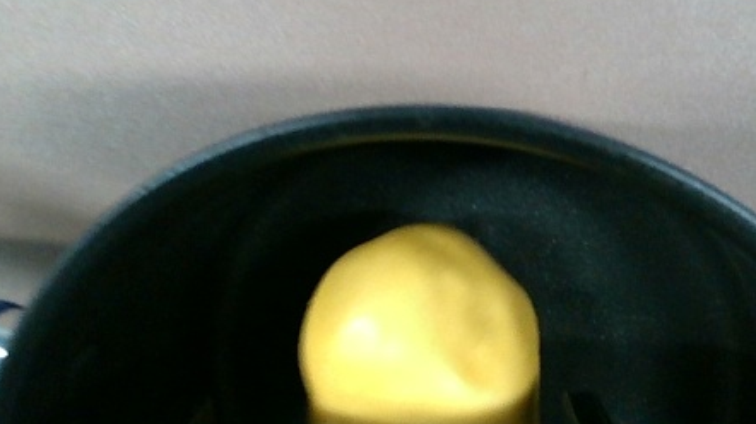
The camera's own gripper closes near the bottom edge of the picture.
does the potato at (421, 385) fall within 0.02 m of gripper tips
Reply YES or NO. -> NO.
